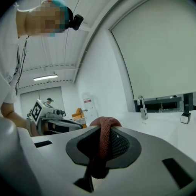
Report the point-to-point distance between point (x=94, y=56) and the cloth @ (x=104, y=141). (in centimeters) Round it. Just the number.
159
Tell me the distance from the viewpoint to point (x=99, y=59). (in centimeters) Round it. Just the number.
111
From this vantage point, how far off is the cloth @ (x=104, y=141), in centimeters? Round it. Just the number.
9
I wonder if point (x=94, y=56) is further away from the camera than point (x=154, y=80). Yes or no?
Yes
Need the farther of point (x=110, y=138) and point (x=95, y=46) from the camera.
point (x=95, y=46)
